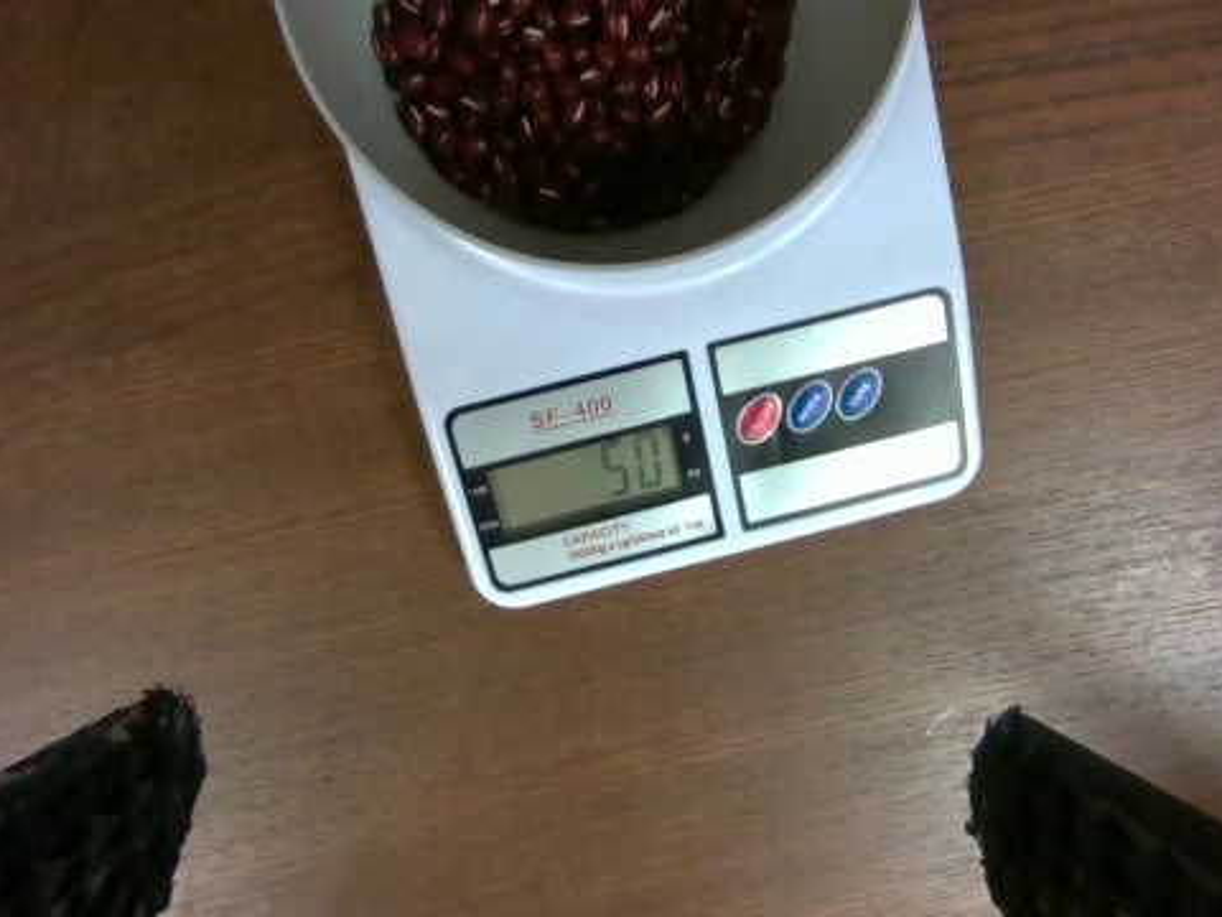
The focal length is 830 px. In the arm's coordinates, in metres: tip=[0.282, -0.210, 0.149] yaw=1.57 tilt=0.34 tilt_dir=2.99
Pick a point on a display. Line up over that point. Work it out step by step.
Display: at (609, 475)
Spot straight below the gripper: (571, 520)
Error right in the image ≈ 0.011 m
Error up in the image ≈ 0.013 m
Image right, in the arm's axes = (cos(yaw), sin(yaw)) = (cos(1.57), sin(1.57)) = (0.001, 1.000)
Image up, in the arm's axes = (-sin(yaw), cos(yaw)) = (-1.000, 0.001)
Move = error right × image right + error up × image up = 0.011 × (0.001, 1.000) + 0.013 × (-1.000, 0.001) = (-0.013, 0.011) m
New position = tip + move = (0.282, -0.210) + (-0.013, 0.011) = (0.269, -0.199) m
Length of the move = √((-0.013)² + 0.011²) = 0.017 m
Lined up to begin with (within 0.02 m)? 0.017 < 0.02, so yes
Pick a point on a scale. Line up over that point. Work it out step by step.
Scale: at (693, 380)
Spot straight below the gripper: (571, 520)
Error right in the image ≈ 0.033 m
Error up in the image ≈ 0.039 m
Image right, in the arm's axes = (cos(yaw), sin(yaw)) = (cos(1.57), sin(1.57)) = (0.001, 1.000)
Image up, in the arm's axes = (-sin(yaw), cos(yaw)) = (-1.000, 0.001)
Move = error right × image right + error up × image up = 0.033 × (0.001, 1.000) + 0.039 × (-1.000, 0.001) = (-0.039, 0.033) m
New position = tip + move = (0.282, -0.210) + (-0.039, 0.033) = (0.243, -0.177) m
Length of the move = √((-0.039)² + 0.033²) = 0.051 m
Lined up to begin with (within 0.02 m)? 0.051 ≥ 0.02, so no
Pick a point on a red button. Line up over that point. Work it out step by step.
Red button: at (762, 411)
Spot straight below the gripper: (571, 520)
Error right in the image ≈ 0.053 m
Error up in the image ≈ 0.031 m
Image right, in the arm's axes = (cos(yaw), sin(yaw)) = (cos(1.57), sin(1.57)) = (0.001, 1.000)
Image up, in the arm's axes = (-sin(yaw), cos(yaw)) = (-1.000, 0.001)
Move = error right × image right + error up × image up = 0.053 × (0.001, 1.000) + 0.031 × (-1.000, 0.001) = (-0.031, 0.053) m
New position = tip + move = (0.282, -0.210) + (-0.031, 0.053) = (0.251, -0.157) m
Length of the move = √((-0.031)² + 0.053²) = 0.061 m
Lined up to begin with (within 0.02 m)? 0.061 ≥ 0.02, so no
